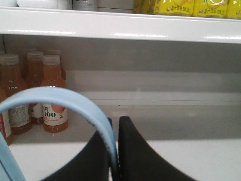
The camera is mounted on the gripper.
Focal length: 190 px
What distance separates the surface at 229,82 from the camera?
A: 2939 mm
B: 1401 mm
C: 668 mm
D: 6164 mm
C
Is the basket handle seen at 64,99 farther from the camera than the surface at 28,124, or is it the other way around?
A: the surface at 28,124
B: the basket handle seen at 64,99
A
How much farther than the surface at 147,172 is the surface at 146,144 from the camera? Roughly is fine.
22 mm
